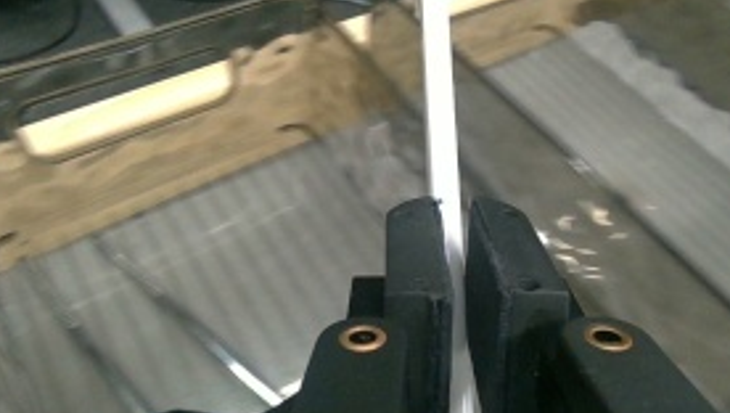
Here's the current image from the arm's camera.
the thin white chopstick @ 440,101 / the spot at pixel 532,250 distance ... 5 cm.
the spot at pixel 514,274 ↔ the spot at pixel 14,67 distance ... 19 cm.
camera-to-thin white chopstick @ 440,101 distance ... 12 cm.
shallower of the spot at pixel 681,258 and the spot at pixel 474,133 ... The spot at pixel 681,258.
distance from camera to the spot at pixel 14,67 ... 20 cm.
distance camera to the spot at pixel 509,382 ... 8 cm.
